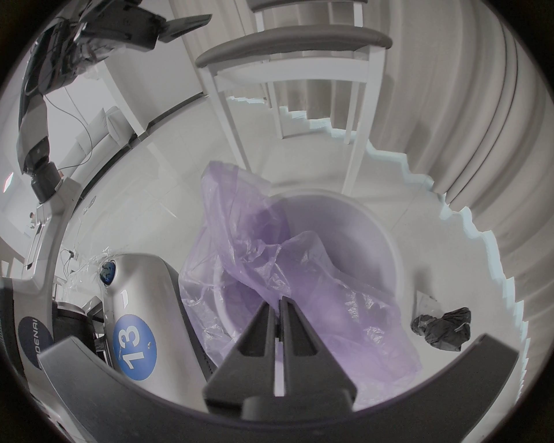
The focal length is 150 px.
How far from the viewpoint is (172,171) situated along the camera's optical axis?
0.775 meters

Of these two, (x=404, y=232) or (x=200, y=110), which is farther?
(x=200, y=110)

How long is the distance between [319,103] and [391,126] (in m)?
0.411

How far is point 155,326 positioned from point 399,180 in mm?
797

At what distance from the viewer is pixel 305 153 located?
62.8 cm

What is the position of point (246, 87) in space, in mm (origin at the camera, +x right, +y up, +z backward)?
(-286, 1298, -1122)

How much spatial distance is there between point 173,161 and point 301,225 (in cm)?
103.1

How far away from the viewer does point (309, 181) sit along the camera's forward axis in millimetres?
536

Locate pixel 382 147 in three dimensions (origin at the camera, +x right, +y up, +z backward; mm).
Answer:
(463, 325, -519)

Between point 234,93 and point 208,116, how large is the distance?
17.99 inches

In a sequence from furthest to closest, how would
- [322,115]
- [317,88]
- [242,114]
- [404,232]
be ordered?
[242,114]
[322,115]
[317,88]
[404,232]

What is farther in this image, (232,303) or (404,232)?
(404,232)

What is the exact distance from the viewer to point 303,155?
0.620 m

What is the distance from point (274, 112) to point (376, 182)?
1.784 ft

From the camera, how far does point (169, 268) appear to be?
23.0 centimetres

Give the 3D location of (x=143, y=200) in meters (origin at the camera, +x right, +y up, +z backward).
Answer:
(-0.777, 0.131, -0.695)

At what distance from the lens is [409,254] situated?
0.342 meters

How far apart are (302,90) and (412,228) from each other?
0.922 metres

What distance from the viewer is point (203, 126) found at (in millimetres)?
1073

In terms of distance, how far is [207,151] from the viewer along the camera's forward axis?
802 mm

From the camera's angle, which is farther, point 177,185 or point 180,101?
point 180,101

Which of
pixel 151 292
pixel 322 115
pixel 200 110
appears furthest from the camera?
pixel 200 110

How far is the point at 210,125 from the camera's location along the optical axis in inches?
40.83
